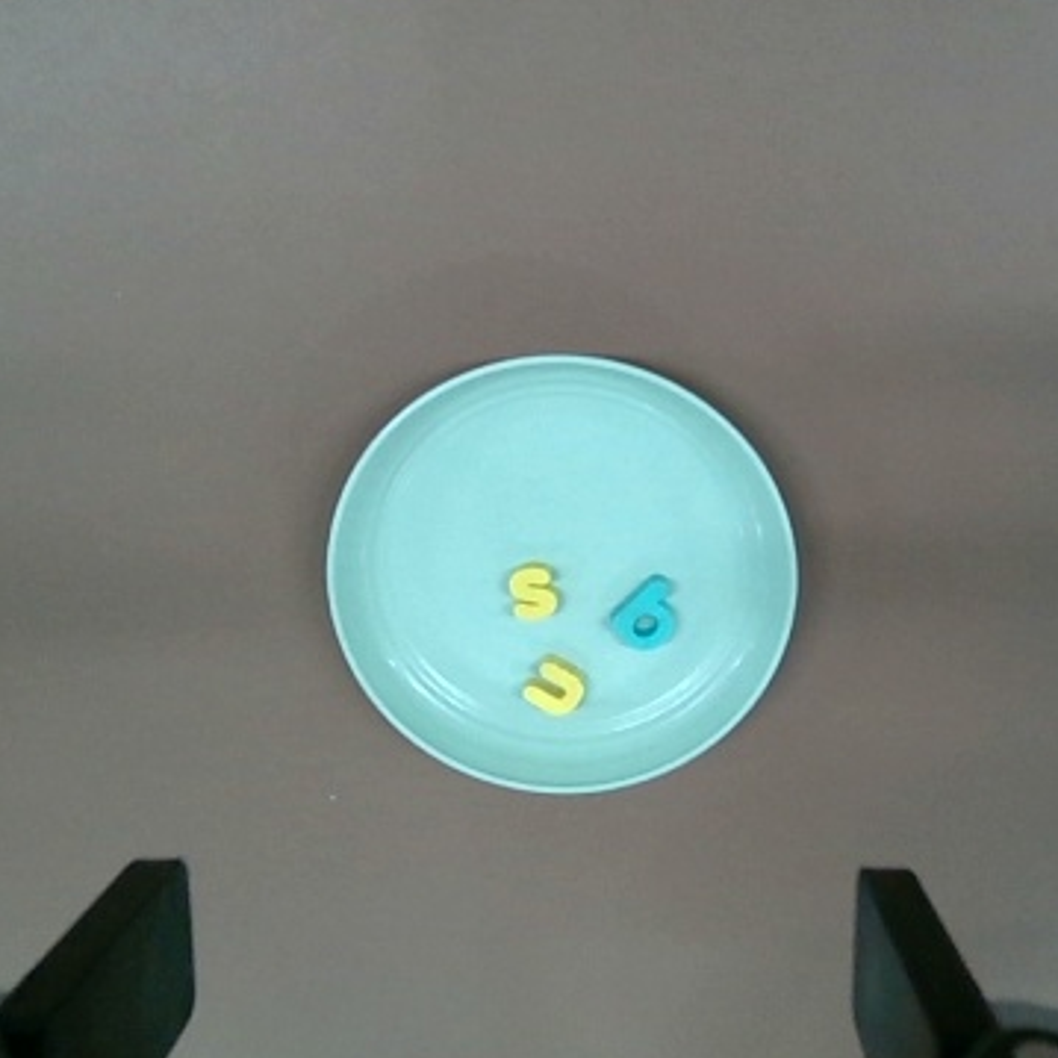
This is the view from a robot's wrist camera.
In reality, the round mint-green plate is 197 millimetres wide.
The round mint-green plate has a depth from the camera of 486 millimetres.
